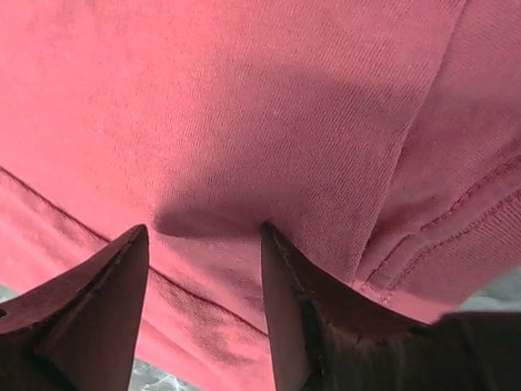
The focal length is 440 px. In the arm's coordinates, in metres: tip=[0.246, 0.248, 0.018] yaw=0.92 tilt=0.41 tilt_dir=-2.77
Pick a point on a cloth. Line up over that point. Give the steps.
Cloth: pixel (347, 81)
Going straight down, the gripper lands at: (206, 230)
Error right in the image: about 0.037 m
Error up in the image: about 0.060 m
Image right, in the arm's axes = (cos(yaw), sin(yaw)) = (cos(0.92), sin(0.92)) = (0.606, 0.796)
Image up, in the arm's axes = (-sin(yaw), cos(yaw)) = (-0.796, 0.606)
Move = error right * image right + error up * image up = 0.037 * (0.606, 0.796) + 0.060 * (-0.796, 0.606) = (-0.025, 0.066) m
Goal = tip + move = (0.246, 0.248) + (-0.025, 0.066) = (0.221, 0.314) m
Length of the move = sqrt((-0.025)^2 + 0.066^2) = 0.071 m
Lined up to begin with (within 0.02 m)? 0.071 >= 0.02, so no
